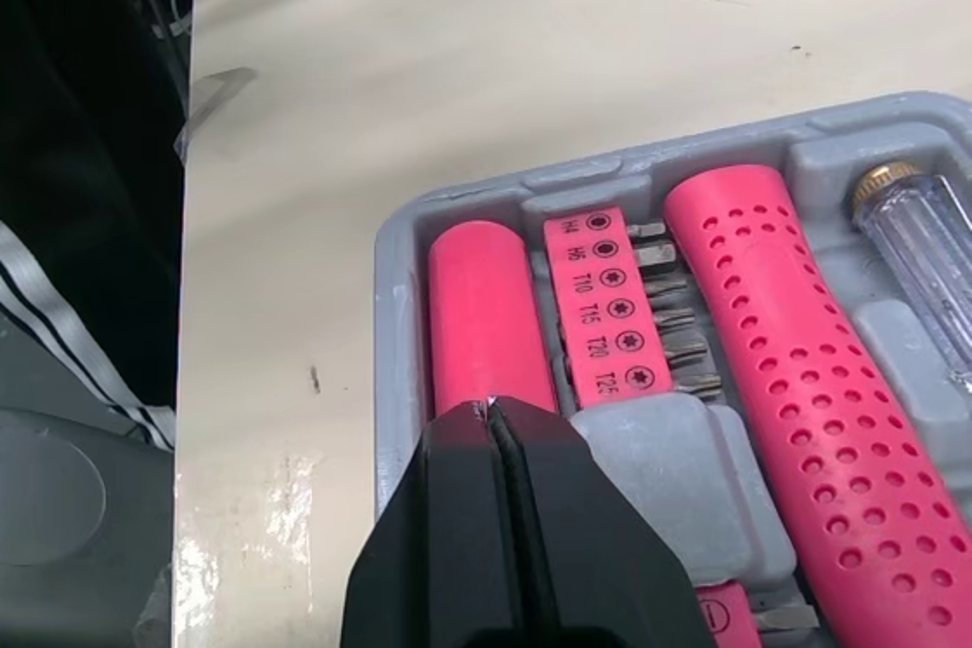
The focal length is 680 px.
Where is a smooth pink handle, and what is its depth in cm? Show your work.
Location: (874, 522)
Edge pixels: (771, 483), (908, 424)
Size in the image = √((908 - 771)² + (483 - 424)²) = 149 px
Physical size ≈ 2.2 cm
Depth = focal length · physical size / size in the image = 680 · 2.2 / 149 = 10.0 cm
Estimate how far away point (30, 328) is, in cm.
65.4
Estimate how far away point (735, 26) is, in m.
0.174
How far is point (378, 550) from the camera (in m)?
0.068
